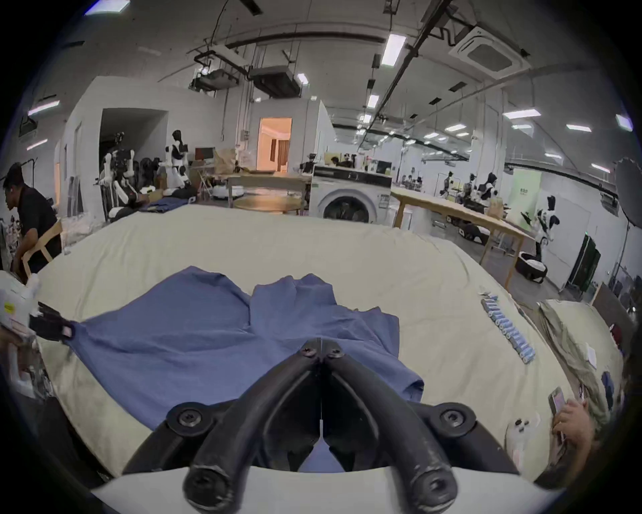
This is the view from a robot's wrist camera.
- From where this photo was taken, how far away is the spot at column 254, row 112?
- 491.4 centimetres
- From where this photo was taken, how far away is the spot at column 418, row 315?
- 38.5 centimetres
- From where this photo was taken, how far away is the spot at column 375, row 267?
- 56.2 centimetres
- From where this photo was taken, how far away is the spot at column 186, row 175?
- 300.1 centimetres
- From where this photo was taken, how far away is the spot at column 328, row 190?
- 131.7 centimetres
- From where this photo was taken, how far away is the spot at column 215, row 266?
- 46.5 centimetres
